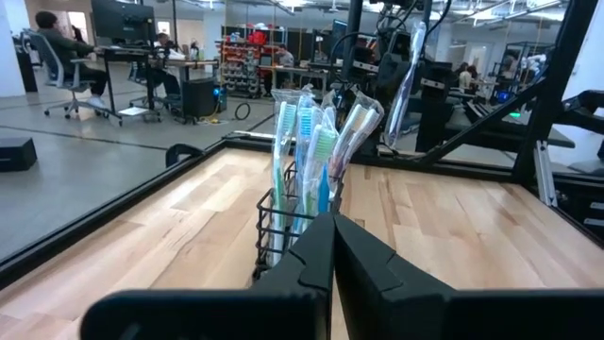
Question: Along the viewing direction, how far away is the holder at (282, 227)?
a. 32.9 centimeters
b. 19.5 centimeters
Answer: a

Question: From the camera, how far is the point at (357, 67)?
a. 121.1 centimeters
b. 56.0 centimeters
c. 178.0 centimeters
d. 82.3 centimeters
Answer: b

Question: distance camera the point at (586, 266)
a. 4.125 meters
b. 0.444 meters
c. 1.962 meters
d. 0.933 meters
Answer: b

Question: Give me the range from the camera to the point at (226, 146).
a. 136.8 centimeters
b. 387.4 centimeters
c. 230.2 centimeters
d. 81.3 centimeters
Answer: d

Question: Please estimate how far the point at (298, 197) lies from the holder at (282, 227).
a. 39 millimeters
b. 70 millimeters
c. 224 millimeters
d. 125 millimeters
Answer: a

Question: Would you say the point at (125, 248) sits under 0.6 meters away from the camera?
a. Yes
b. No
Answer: a

